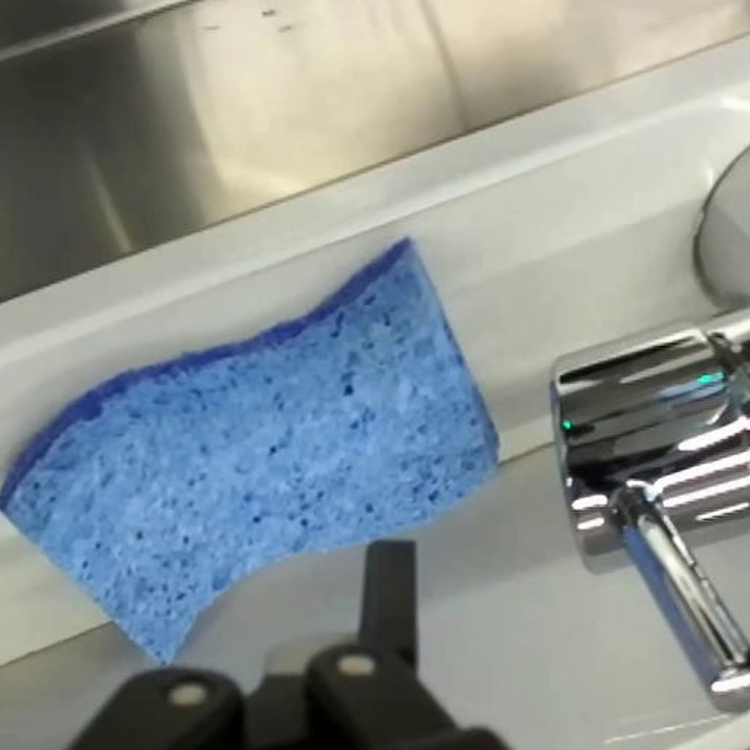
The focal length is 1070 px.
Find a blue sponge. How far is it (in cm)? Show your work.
Position in the image: (289, 442)
Edges: (58, 565), (456, 346)
Size in the image = sqrt((456 - 58)^2 + (565 - 346)^2) = 454 px
Physical size ≈ 10.4 cm
Distance from the camera = focal length * physical size / size in the image = 1070 * 10.4 / 454 = 24.5 cm
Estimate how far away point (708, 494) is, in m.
0.217
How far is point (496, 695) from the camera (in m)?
0.256
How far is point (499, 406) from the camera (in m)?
0.287
